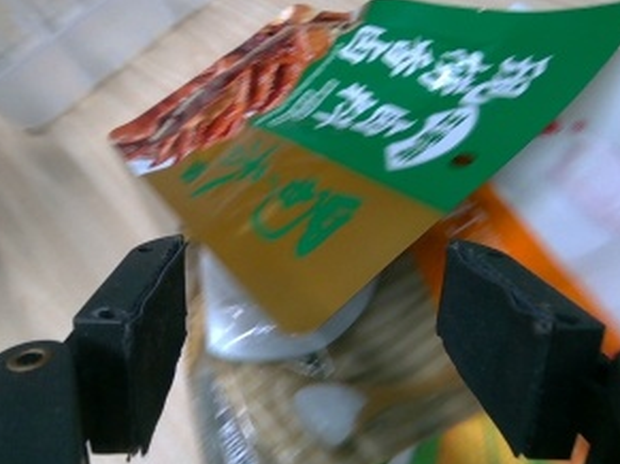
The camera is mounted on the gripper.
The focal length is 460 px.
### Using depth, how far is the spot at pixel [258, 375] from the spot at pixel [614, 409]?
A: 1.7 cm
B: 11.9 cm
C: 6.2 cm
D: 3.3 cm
B

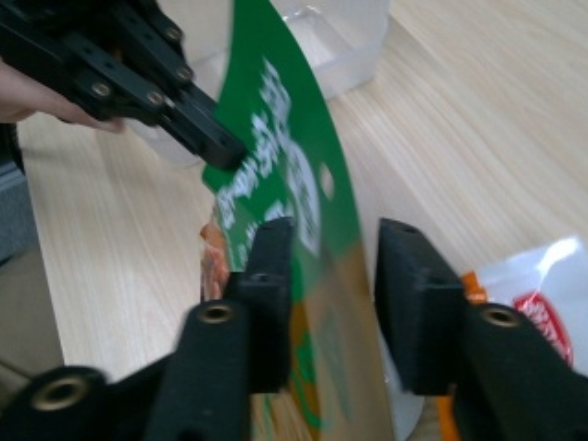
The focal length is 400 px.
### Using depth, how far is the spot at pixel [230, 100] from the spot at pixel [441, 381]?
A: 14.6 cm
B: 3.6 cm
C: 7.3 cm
A

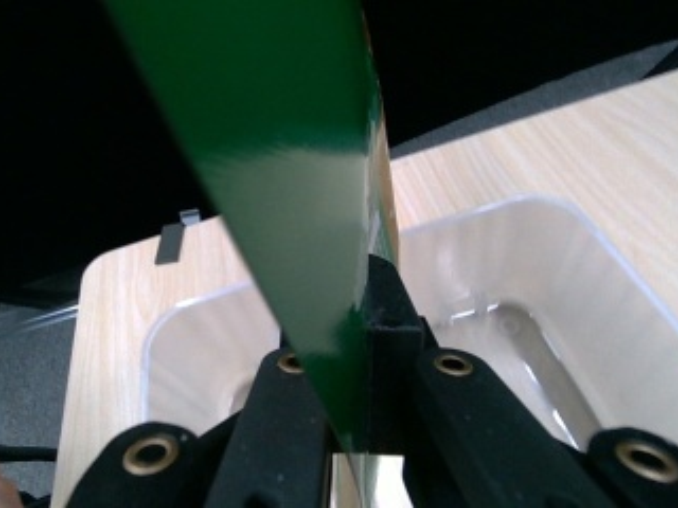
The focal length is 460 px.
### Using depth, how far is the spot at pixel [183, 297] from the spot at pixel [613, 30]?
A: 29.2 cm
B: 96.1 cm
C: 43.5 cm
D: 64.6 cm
B

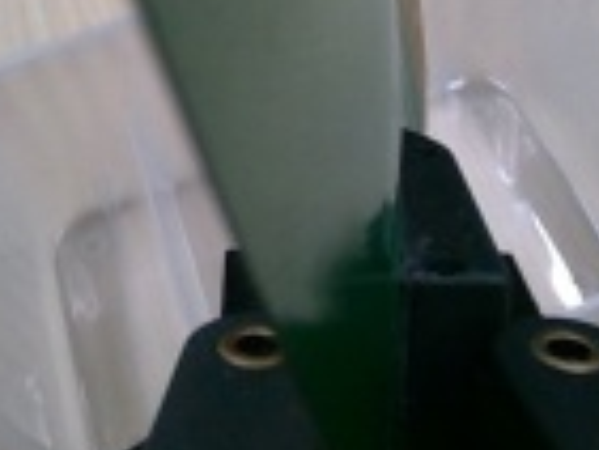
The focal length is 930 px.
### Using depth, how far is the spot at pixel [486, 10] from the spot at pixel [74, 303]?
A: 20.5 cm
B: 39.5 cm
A

